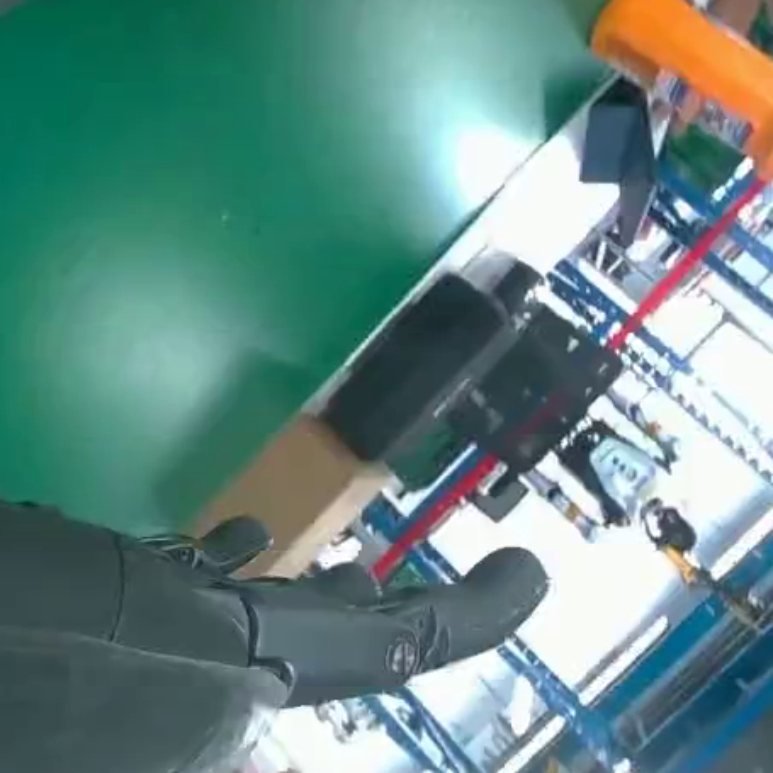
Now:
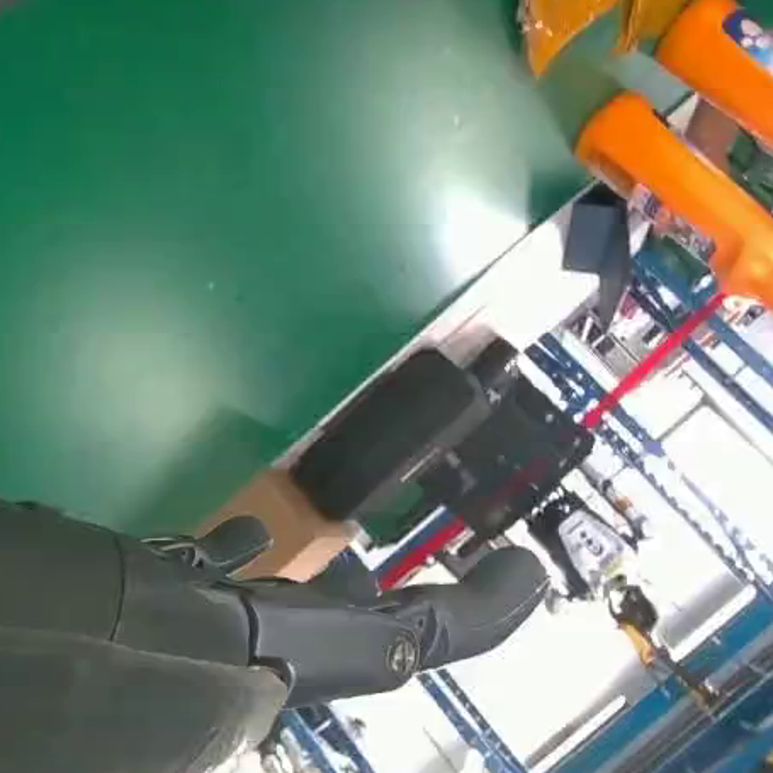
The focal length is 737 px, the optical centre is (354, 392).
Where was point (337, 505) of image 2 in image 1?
[369, 447]
